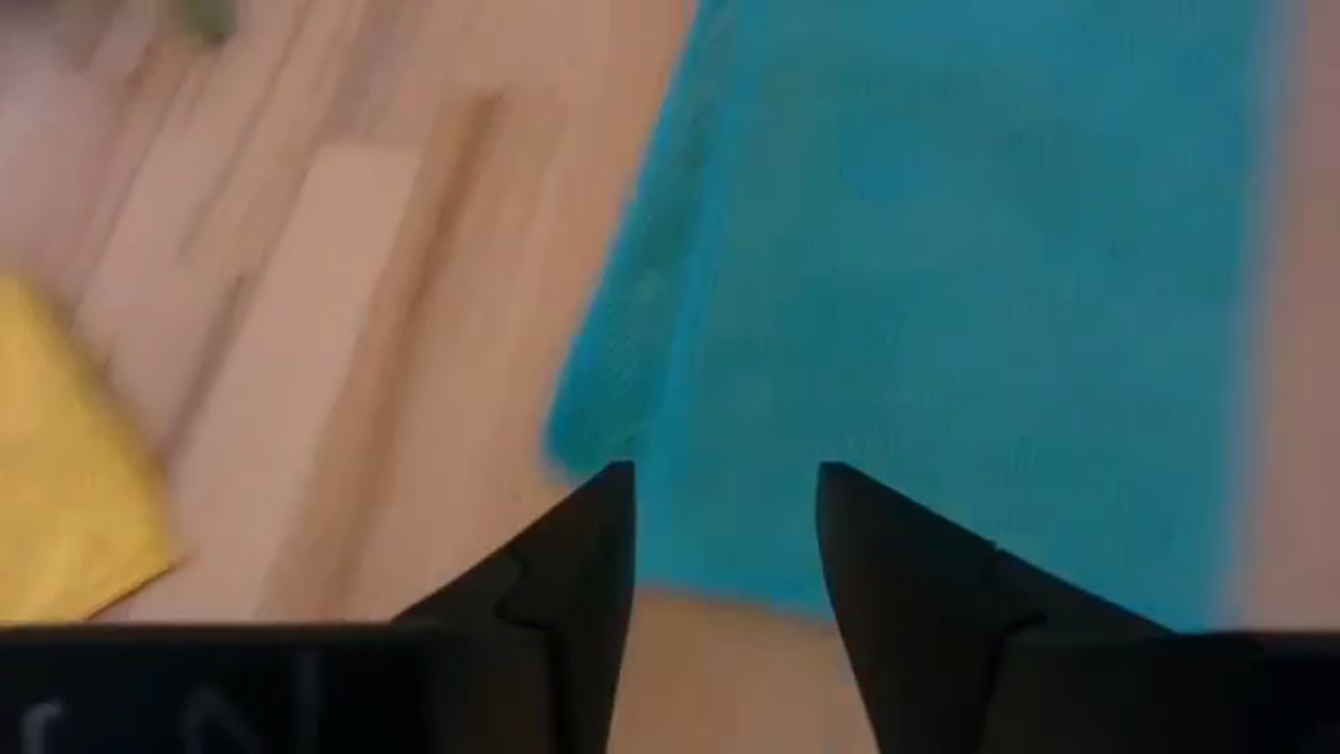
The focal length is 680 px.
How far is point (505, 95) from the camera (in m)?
0.218
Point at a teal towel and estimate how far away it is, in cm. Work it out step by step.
Pixel: (924, 294)
Endpoints: (598, 289), (1249, 315)
Size in the image = sqrt((1249 - 598)^2 + (315 - 289)^2) = 652 px
True size: about 16.3 cm
Distance from the camera = focal length * true size / size in the image = 680 * 16.3 / 652 = 17.0 cm
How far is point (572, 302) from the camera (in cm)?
19.5
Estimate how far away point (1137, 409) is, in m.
0.159
